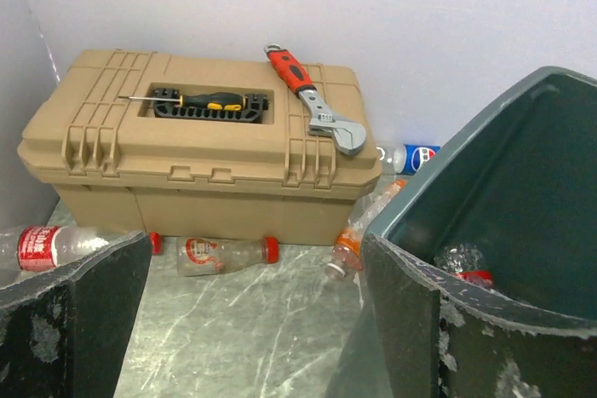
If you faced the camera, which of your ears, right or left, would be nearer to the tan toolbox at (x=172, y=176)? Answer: right
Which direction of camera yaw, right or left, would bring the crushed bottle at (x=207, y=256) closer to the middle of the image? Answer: left
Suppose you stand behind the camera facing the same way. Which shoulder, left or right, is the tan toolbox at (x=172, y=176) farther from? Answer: right
